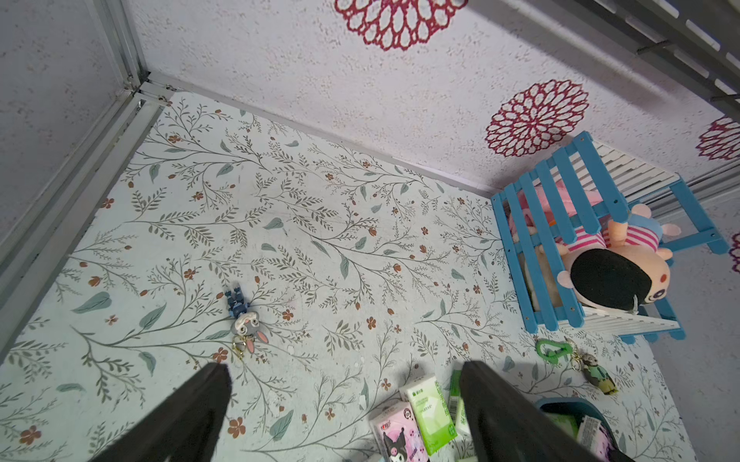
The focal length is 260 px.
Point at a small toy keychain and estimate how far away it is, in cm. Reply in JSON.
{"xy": [245, 328], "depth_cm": 31.0}
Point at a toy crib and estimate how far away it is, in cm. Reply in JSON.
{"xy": [589, 166], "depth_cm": 44.9}
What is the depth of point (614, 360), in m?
0.554
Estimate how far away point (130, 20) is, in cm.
41.5
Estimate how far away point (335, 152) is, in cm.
52.8
